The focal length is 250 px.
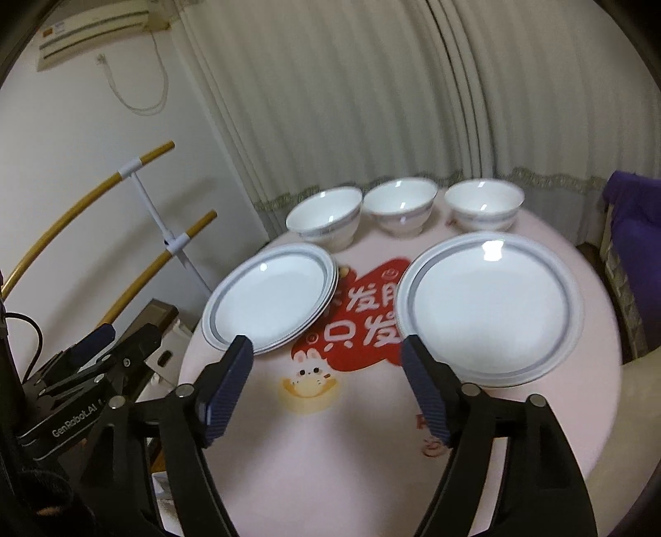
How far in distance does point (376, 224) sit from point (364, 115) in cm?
86.3

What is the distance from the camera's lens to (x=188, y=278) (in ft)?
4.542

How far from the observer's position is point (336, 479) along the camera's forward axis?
148mm

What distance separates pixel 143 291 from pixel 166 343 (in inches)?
16.37

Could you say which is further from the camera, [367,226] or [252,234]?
[252,234]

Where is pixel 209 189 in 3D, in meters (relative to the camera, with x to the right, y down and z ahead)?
(-0.766, -0.555, 1.490)

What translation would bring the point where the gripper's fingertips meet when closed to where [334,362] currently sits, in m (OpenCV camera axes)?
(0.008, 0.053, 0.118)

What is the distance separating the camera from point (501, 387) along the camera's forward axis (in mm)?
141

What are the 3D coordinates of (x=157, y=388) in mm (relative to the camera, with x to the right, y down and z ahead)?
(-753, 515, 872)

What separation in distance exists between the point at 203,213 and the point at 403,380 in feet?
5.276

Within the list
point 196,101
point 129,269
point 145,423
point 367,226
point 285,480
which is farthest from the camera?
point 196,101

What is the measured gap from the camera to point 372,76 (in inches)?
32.81

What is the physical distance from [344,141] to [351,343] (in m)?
1.140

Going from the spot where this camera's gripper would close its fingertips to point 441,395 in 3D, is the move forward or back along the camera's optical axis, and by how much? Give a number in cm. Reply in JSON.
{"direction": "back", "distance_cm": 6.0}

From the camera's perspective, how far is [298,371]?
25.1 centimetres

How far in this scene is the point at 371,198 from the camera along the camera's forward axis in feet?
1.257

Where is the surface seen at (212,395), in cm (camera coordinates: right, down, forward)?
(-3.7, 4.0, 7.0)

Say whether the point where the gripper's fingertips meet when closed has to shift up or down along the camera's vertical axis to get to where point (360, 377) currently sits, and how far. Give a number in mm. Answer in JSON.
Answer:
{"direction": "down", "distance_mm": 61}

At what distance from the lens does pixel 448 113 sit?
0.819 m

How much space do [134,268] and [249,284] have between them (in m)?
1.155

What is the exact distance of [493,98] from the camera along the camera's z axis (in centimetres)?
66.2

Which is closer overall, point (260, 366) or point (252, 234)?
point (260, 366)

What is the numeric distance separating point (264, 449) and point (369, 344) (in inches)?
5.82

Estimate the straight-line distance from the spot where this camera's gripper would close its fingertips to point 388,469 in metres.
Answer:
0.123

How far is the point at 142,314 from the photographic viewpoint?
106.4cm

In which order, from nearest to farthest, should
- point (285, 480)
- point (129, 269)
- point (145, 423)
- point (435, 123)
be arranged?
point (145, 423) < point (285, 480) < point (435, 123) < point (129, 269)

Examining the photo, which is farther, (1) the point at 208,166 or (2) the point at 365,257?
(1) the point at 208,166
